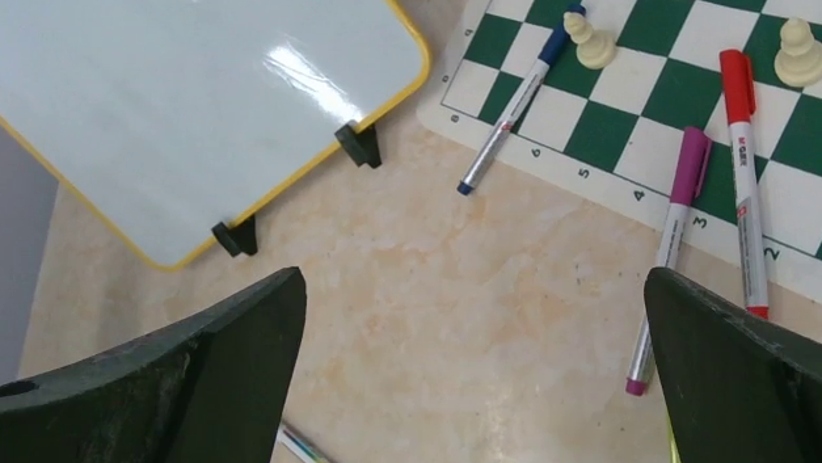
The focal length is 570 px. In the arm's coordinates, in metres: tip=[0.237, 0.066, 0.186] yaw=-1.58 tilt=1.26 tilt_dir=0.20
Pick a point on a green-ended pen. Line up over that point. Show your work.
Green-ended pen: at (291, 440)
Where the gripper would land: (666, 334)
Error right in the image ≈ -0.269 m
Error up in the image ≈ -0.060 m
Image right, in the arm's axes = (cos(yaw), sin(yaw)) = (cos(-1.58), sin(-1.58)) = (-0.009, -1.000)
Image up, in the arm's axes = (-sin(yaw), cos(yaw)) = (1.000, -0.009)
Move = error right * image right + error up * image up = -0.269 * (-0.009, -1.000) + (-0.060) * (1.000, -0.009) = (-0.058, 0.270) m
Target = tip + move = (0.237, 0.066) + (-0.058, 0.270) = (0.179, 0.336) m
Distance to move = sqrt((-0.058)^2 + 0.270^2) = 0.276 m
Already lined up (within 0.02 m)? 0.276 >= 0.02, so no
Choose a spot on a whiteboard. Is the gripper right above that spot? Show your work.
Whiteboard: at (176, 30)
Where the gripper would land: (666, 334)
Error right in the image ≈ -0.295 m
Error up in the image ≈ 0.219 m
Image right, in the arm's axes = (cos(yaw), sin(yaw)) = (cos(-1.58), sin(-1.58)) = (-0.009, -1.000)
Image up, in the arm's axes = (-sin(yaw), cos(yaw)) = (1.000, -0.009)
Move = error right * image right + error up * image up = -0.295 * (-0.009, -1.000) + 0.219 * (1.000, -0.009) = (0.222, 0.293) m
Target = tip + move = (0.237, 0.066) + (0.222, 0.293) = (0.459, 0.359) m
Distance to move = sqrt(0.222^2 + 0.293^2) = 0.368 m
Lined up (within 0.02 m)? 0.368 >= 0.02, so no
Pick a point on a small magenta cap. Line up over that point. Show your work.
Small magenta cap: at (696, 142)
Where the gripper would land: (666, 334)
Error right in the image ≈ 0.029 m
Error up in the image ≈ 0.095 m
Image right, in the arm's axes = (cos(yaw), sin(yaw)) = (cos(-1.58), sin(-1.58)) = (-0.009, -1.000)
Image up, in the arm's axes = (-sin(yaw), cos(yaw)) = (1.000, -0.009)
Move = error right * image right + error up * image up = 0.029 * (-0.009, -1.000) + 0.095 * (1.000, -0.009) = (0.095, -0.030) m
Target = tip + move = (0.237, 0.066) + (0.095, -0.030) = (0.332, 0.036) m
Distance to move = sqrt(0.095^2 + (-0.030)^2) = 0.100 m
Already lined up (within 0.02 m)? 0.100 >= 0.02, so no
